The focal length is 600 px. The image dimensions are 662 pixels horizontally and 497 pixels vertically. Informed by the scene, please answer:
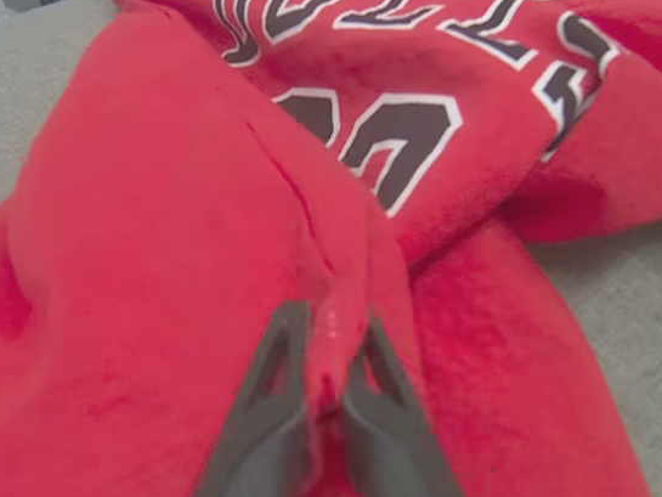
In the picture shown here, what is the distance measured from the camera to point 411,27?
6.03 inches

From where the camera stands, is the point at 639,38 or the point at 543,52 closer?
the point at 543,52

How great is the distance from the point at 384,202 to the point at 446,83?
3.5 centimetres

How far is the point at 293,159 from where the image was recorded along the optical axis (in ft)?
0.456

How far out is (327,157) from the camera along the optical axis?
140 millimetres

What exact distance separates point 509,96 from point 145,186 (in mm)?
86

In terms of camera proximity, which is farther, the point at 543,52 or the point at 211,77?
the point at 211,77

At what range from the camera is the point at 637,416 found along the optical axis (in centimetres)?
13.7

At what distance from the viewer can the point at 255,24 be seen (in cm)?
18.3

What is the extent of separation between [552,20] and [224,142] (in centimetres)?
8.7

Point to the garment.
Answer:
[141, 322]

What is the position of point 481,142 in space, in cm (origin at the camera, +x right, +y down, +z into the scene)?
(3.2, -2.2, 12.8)

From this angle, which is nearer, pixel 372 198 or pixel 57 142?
pixel 372 198

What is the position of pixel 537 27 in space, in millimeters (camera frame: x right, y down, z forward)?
(52, -56, 152)

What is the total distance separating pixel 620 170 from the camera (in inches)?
5.14

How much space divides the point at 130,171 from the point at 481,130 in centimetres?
8.3

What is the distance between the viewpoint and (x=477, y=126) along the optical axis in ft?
0.428

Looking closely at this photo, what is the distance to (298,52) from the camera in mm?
170
